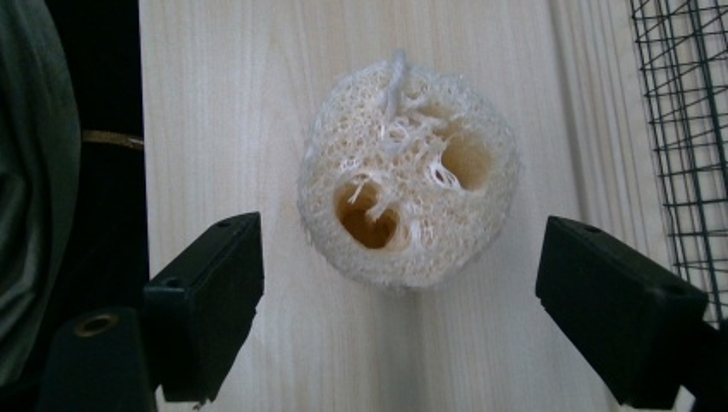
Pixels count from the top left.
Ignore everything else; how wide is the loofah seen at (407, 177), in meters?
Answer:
Best guess: 0.057 meters.
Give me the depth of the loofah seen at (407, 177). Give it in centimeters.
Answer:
Depth: 10.1 centimeters.
